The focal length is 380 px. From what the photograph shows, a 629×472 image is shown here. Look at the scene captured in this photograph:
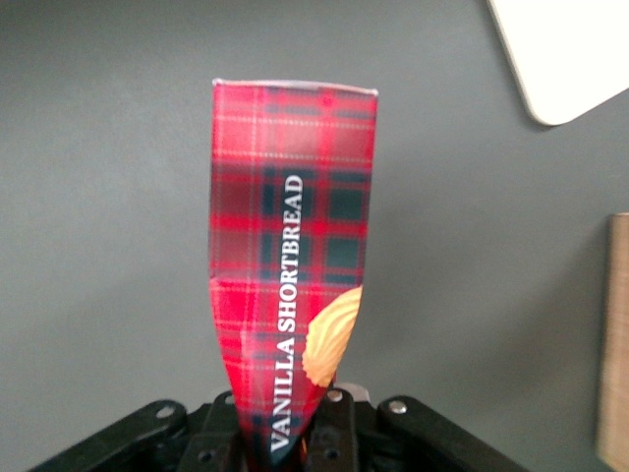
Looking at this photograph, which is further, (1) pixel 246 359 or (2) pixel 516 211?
(2) pixel 516 211

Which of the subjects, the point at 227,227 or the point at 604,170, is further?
the point at 604,170

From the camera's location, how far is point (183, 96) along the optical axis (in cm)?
38.4

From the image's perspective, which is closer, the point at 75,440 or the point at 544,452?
the point at 75,440

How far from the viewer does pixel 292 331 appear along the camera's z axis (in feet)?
0.304

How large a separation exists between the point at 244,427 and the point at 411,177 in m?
0.375

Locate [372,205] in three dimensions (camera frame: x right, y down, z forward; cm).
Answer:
(6.3, -4.1, 43.1)

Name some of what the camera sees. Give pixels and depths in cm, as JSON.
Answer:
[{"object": "beige tray", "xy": [580, 60], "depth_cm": 42.9}, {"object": "red cookie box", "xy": [290, 285], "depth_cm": 9.1}]

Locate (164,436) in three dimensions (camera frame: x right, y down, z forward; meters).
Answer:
(-0.041, 0.053, 0.103)

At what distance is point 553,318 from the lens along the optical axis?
49.3 centimetres

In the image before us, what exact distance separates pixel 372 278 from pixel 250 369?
36.3 cm

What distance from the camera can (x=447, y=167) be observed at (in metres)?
0.436

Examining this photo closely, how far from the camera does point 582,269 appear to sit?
487 mm

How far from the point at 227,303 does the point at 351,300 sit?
0.030m

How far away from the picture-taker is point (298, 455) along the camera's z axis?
97 mm

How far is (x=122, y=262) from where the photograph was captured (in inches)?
15.84

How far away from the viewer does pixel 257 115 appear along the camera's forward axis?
85 mm

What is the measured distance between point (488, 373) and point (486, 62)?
379 millimetres
